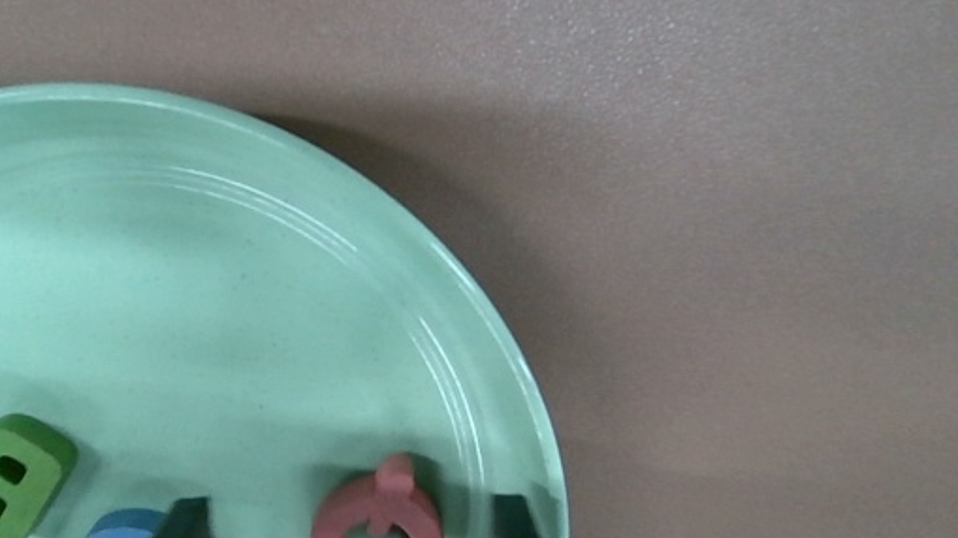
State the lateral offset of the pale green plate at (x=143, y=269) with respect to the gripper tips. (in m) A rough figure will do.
0.05 m to the left
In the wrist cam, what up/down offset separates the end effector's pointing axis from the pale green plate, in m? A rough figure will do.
0.06 m up
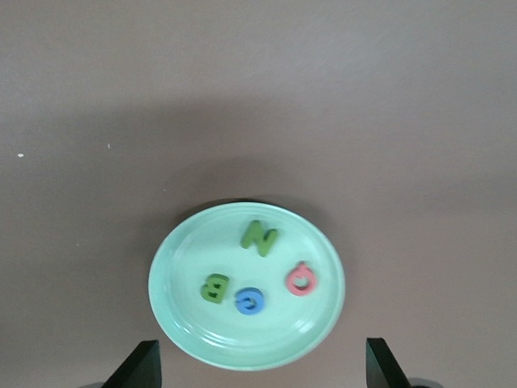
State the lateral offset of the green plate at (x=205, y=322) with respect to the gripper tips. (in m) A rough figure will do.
0.08 m to the left
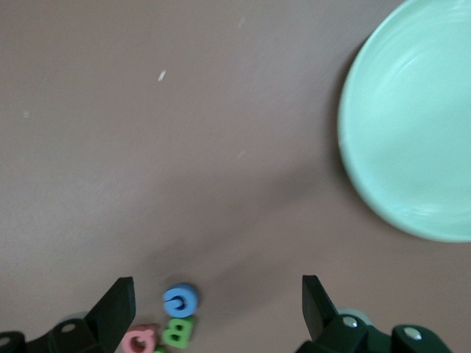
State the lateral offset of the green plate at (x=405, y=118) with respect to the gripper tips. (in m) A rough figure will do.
0.15 m to the right
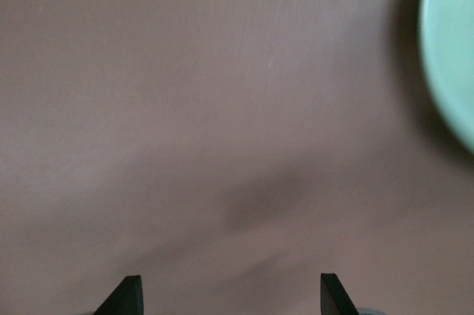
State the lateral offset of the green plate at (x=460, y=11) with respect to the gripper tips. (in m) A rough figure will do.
0.14 m to the right
